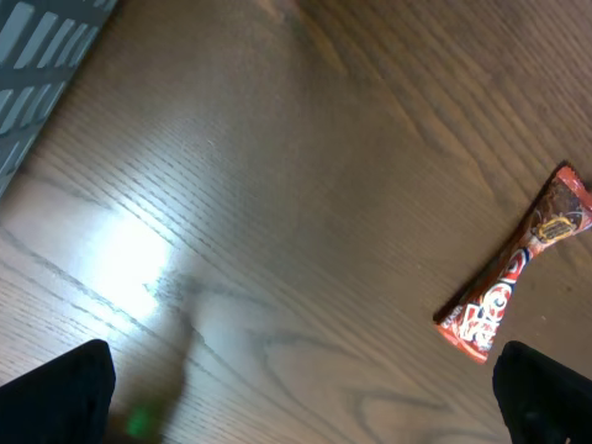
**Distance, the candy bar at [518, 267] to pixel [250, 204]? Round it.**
~0.23 metres

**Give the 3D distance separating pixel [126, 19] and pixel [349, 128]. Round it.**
~0.17 metres

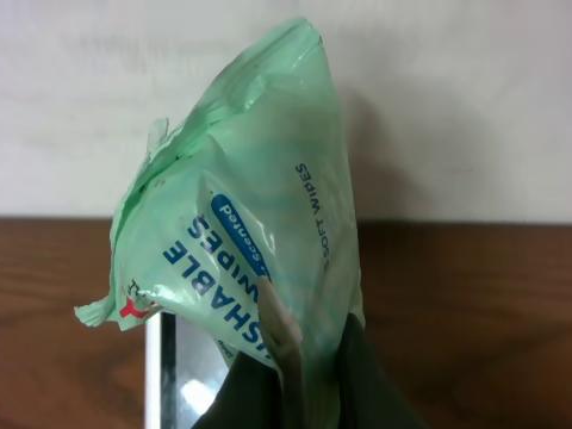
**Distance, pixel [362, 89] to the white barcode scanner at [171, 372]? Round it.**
~0.14 metres

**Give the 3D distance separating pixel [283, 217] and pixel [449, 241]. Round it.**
~0.22 metres

